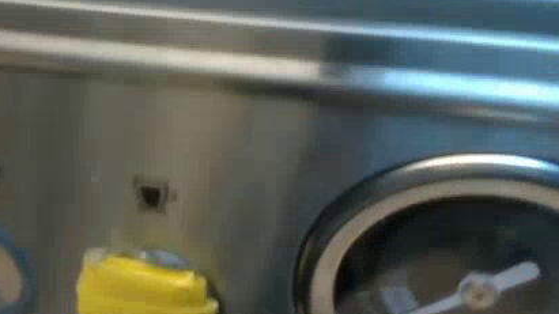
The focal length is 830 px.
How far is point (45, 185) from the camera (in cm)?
12.3
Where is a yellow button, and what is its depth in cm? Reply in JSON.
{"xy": [140, 302], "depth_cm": 12.3}
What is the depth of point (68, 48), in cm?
11.0
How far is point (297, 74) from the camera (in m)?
0.10
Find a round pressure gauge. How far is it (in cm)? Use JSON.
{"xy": [459, 291], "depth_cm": 11.5}
